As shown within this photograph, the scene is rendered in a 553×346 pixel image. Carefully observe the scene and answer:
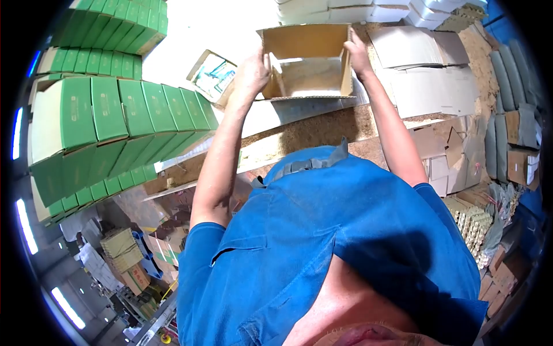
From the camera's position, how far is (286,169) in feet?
1.019

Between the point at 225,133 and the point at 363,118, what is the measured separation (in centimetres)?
54.3

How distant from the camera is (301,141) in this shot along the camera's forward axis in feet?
2.241

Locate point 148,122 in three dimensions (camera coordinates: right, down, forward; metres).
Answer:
(-0.357, -0.128, 0.353)

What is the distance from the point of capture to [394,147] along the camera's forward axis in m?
0.325

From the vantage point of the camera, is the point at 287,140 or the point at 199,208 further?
the point at 287,140

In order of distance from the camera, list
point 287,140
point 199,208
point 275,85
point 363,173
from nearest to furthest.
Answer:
point 363,173
point 199,208
point 275,85
point 287,140

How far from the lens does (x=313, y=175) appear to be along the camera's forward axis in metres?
0.265

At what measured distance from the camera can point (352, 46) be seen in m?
0.297

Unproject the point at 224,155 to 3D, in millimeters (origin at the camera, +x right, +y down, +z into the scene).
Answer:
(-116, -30, 333)

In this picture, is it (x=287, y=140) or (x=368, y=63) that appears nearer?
(x=368, y=63)

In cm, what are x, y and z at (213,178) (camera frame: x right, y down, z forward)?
(-13.7, 1.5, 32.6)

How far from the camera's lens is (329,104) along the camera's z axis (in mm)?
610

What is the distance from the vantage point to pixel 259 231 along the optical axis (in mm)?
185

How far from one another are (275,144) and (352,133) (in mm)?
317

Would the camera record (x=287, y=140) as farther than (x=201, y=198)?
Yes

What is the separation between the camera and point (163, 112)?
40.2 centimetres

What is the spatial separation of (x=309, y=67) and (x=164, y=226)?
1637 millimetres

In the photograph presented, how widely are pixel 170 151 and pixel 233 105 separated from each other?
379mm

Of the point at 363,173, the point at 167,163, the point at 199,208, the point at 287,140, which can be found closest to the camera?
the point at 363,173

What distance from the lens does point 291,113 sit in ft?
2.079

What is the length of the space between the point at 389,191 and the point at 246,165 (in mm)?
665

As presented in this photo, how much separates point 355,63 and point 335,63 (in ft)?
1.089
